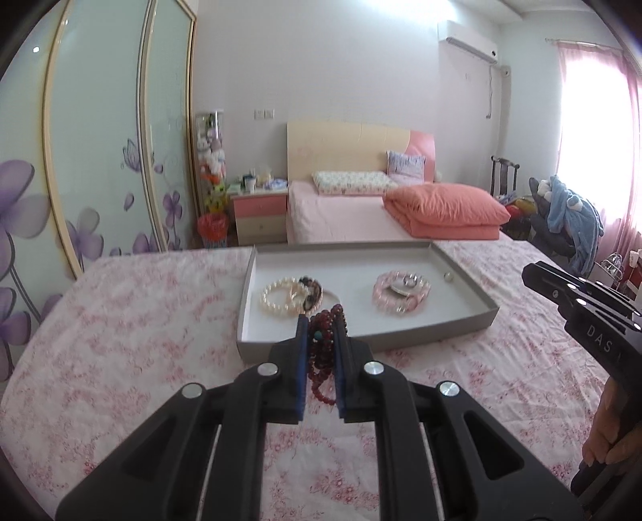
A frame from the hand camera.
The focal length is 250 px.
what is distance of pixel (x=438, y=133) to the camera
(A) 0.50 m (B) 2.18 m (C) 4.55 m (D) 1.05 m
B
what is distance of pixel (x=418, y=116) to the camera
(A) 0.80 m (B) 2.06 m (C) 1.29 m (D) 3.30 m
B
what is distance of pixel (x=498, y=164) to the camera
(A) 3.94 m (B) 7.76 m (C) 2.00 m (D) 1.02 m
C
what is distance of pixel (x=204, y=308) to the camera
(A) 0.31 m (B) 0.44 m
A
